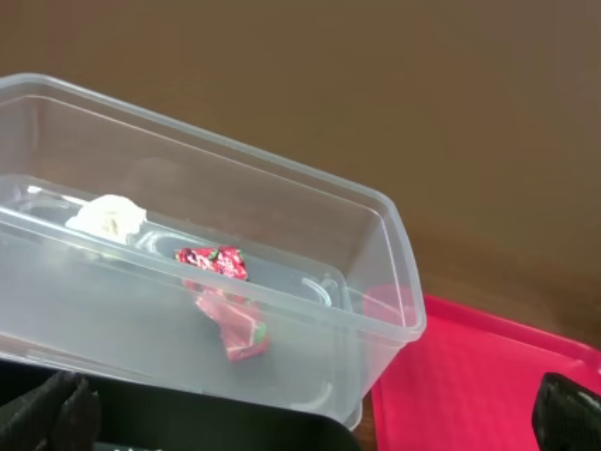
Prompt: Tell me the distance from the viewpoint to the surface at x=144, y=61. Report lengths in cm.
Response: 55.2cm.

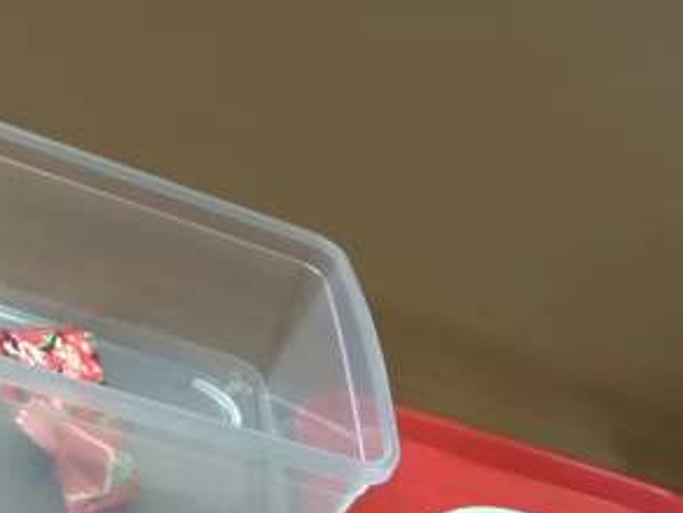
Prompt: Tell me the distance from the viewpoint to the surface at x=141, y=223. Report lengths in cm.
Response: 38.0cm.

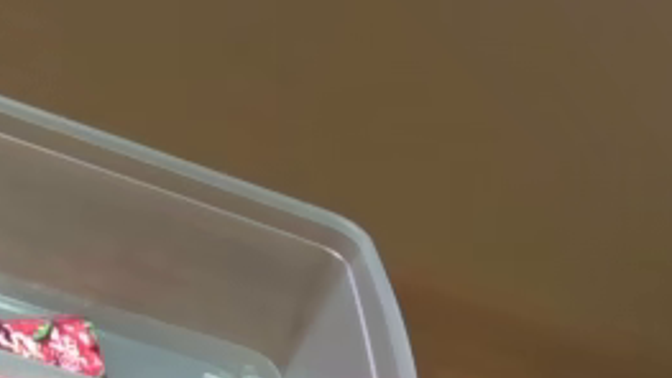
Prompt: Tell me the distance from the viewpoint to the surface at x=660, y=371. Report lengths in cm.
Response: 68.8cm.

